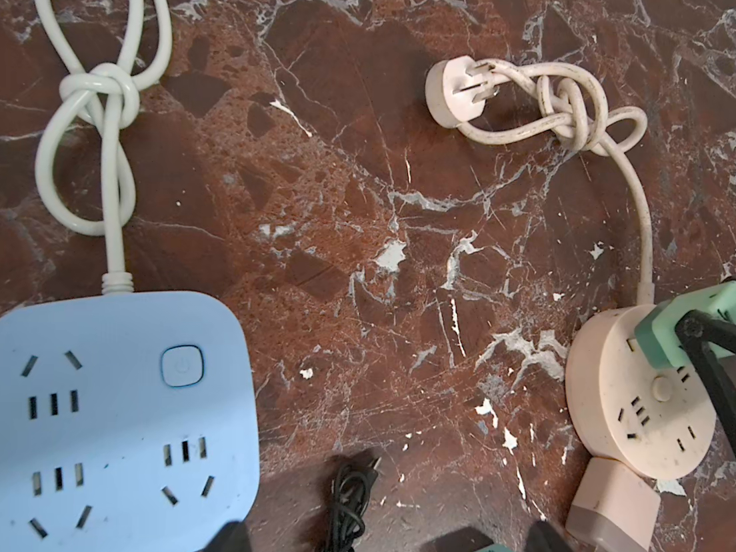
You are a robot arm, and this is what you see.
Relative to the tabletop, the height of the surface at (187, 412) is 0.031 meters.
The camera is 0.233 meters above the tabletop.
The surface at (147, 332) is 0.031 meters above the tabletop.
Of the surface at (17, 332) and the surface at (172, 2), the surface at (17, 332) is higher.
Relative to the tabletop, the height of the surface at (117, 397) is 0.031 meters.
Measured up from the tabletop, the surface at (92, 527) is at 0.031 meters.
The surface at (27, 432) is 0.031 meters above the tabletop.
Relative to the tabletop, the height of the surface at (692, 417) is 0.028 meters.
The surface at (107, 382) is 0.031 meters above the tabletop.
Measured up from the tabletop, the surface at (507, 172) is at 0.000 meters.
